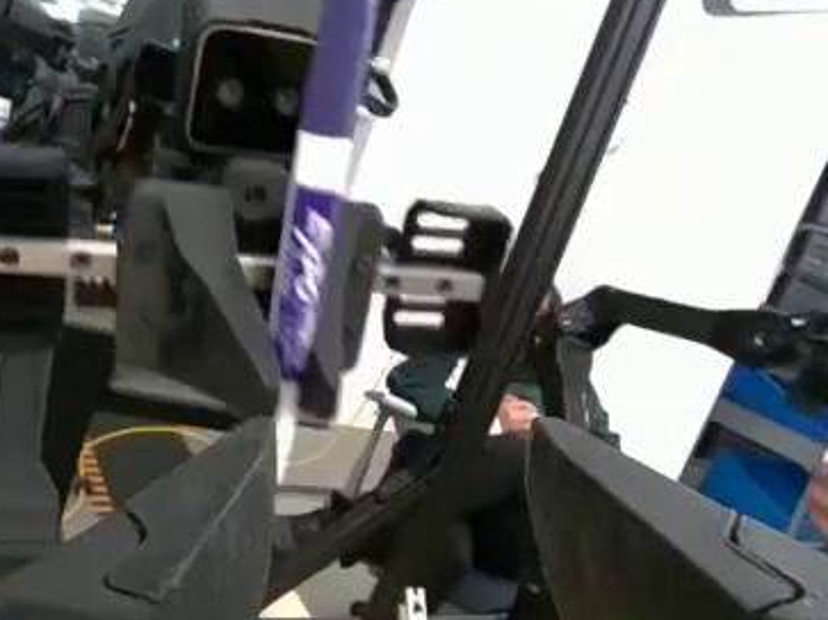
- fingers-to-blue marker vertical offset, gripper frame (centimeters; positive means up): 5.9
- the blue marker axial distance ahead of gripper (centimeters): 7.7
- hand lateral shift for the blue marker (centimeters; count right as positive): -0.5
